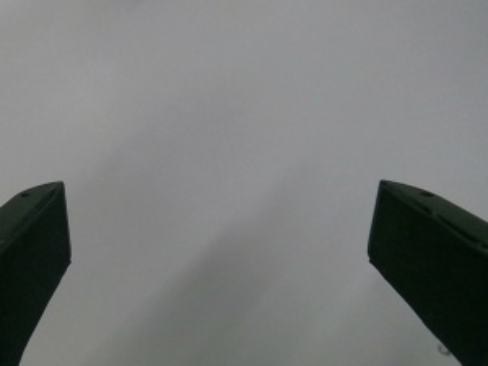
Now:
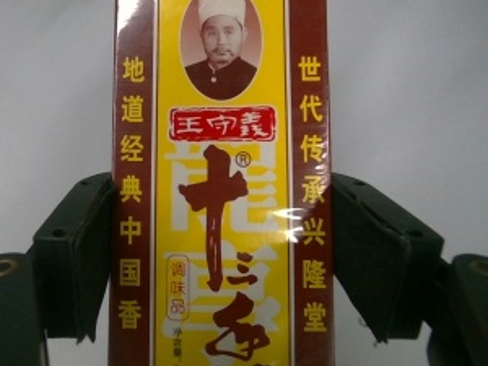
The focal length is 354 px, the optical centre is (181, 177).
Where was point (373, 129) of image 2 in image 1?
[413, 82]
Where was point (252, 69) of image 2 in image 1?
out of view
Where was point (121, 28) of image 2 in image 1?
out of view
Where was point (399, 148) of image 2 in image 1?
[435, 98]
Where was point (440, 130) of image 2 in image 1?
[473, 87]
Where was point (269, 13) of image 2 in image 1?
out of view
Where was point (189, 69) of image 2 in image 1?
out of view
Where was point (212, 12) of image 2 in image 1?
out of view
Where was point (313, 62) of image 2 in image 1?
out of view
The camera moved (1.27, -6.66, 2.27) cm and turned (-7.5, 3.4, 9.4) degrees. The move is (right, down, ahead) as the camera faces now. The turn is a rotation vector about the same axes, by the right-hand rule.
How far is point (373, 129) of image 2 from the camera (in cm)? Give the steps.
Match in image 1: (413, 82)
Lens distortion: small
With the camera's turn undone = (413, 82) rotated by (7.5, -3.4, -9.4) degrees = (373, -1)
Parallax in y = -1 - 129 = -130 px
Pixels from centre = -1 - 177 = -178 px
Depth = (focal length · move down - pixels from centre · move ahead) / parallax = (354 · (-6.66) - (-178) · 2.27) / (-130) = (-2357.64 - (-404.06)) / (-130) = -1953.58 / (-130) = 15.0 cm
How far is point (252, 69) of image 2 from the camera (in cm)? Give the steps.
Match in image 1: out of view, so can't triangulate
Depth ≈ 8.5 cm
